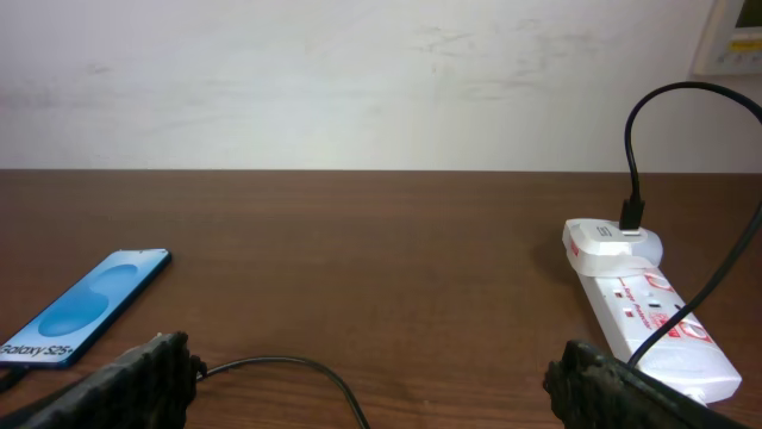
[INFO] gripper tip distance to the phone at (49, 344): 36.6 cm.
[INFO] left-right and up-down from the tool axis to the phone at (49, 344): Left: 27.8 cm and down: 16.4 cm.
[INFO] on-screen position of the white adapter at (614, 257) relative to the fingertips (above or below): Above.
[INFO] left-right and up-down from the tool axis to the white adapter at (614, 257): Right: 19.9 cm and down: 9.8 cm.
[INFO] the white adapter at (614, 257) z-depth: 32.4 cm.
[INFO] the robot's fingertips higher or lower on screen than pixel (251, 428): Higher.
